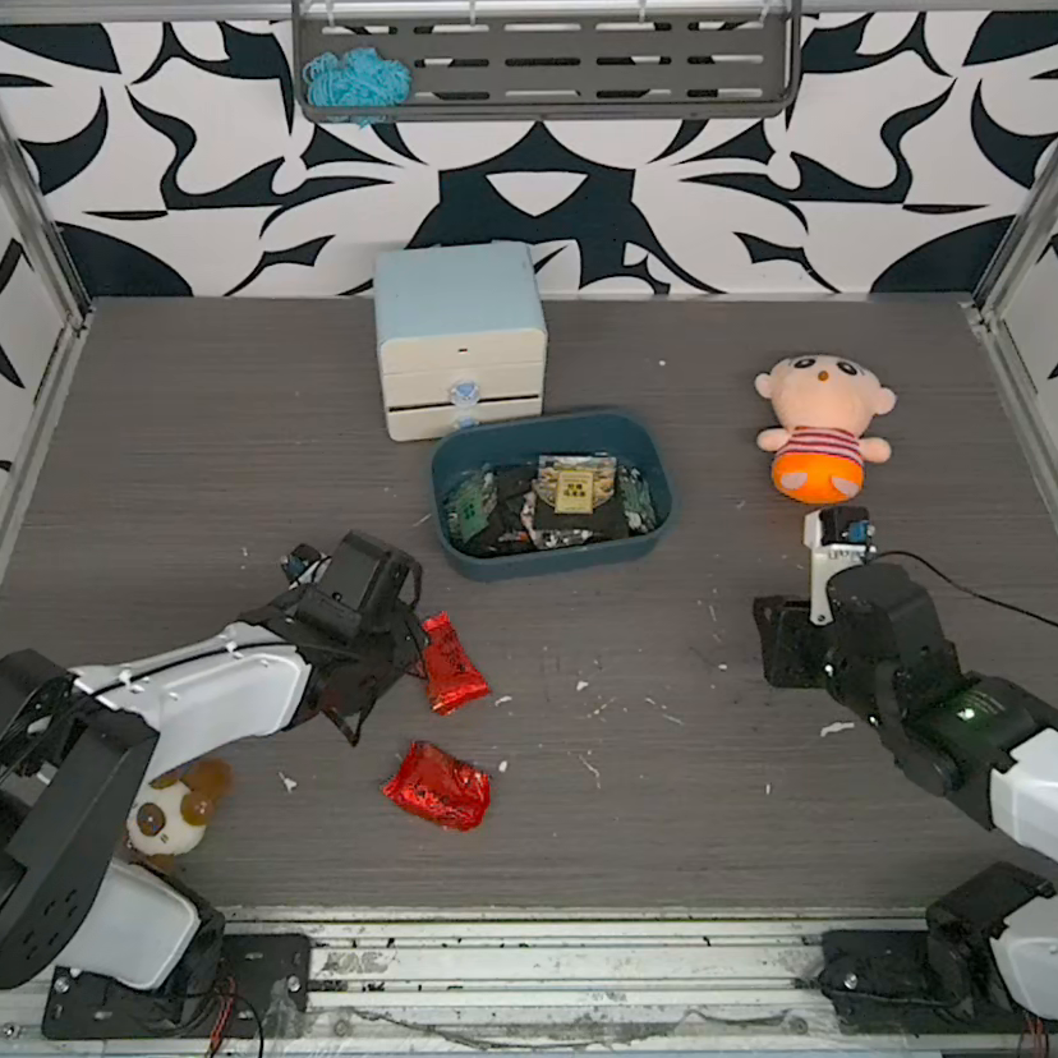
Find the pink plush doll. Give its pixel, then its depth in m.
(822, 446), 1.014 m
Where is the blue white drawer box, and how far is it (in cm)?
(464, 334), 98.4 cm
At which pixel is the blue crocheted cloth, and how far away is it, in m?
(360, 82), 0.925 m
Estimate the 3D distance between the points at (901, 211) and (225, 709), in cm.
98.1
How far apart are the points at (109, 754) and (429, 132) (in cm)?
79.5
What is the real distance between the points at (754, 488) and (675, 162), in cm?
38.3
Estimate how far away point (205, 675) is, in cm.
56.2
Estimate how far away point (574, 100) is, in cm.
98.3
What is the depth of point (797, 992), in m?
0.767
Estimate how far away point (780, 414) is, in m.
1.061
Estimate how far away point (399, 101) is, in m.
0.933
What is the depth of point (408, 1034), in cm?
73.5
